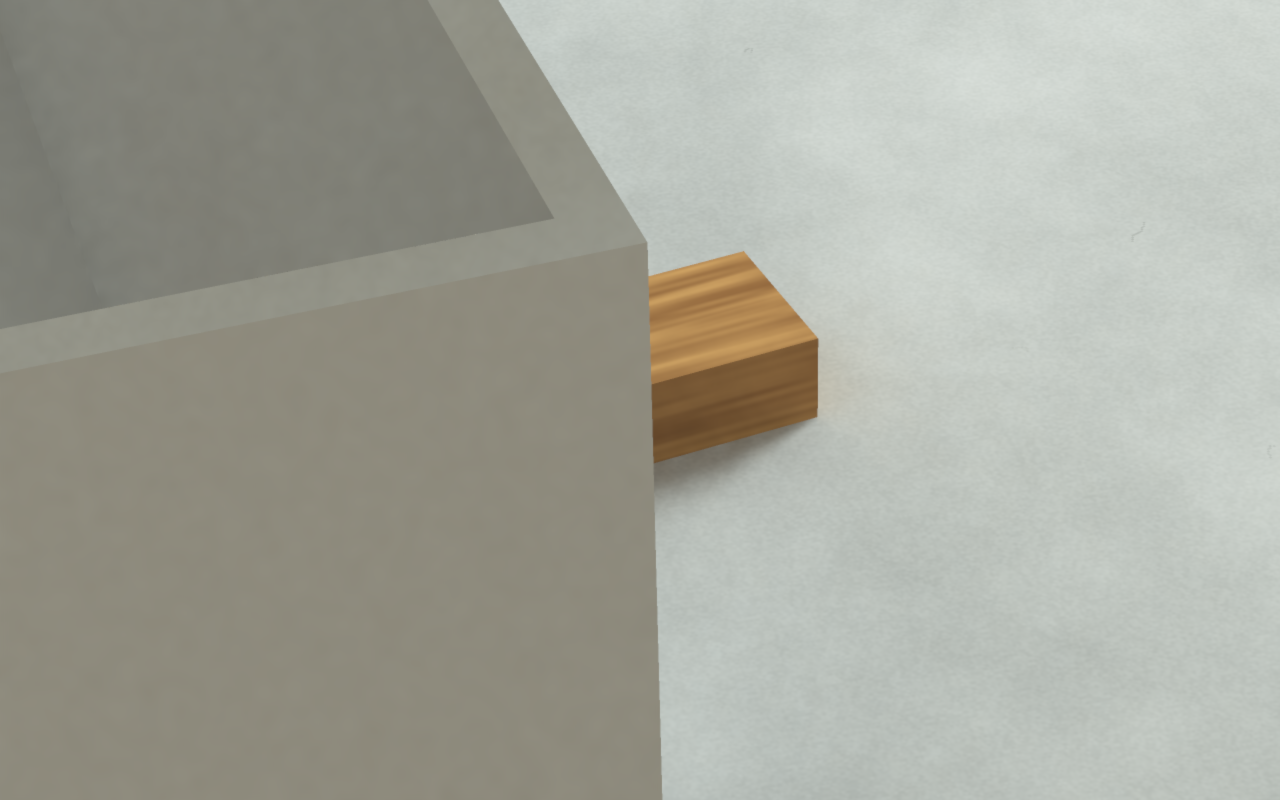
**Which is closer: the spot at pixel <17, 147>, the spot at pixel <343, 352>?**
spot at pixel <343, 352>

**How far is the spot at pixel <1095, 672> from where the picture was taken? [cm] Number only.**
44.6

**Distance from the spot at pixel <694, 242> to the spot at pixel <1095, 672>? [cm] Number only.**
11.5

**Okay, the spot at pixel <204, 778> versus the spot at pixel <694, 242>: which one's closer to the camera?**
spot at pixel <204, 778>

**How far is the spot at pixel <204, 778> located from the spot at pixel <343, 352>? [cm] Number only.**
3.5

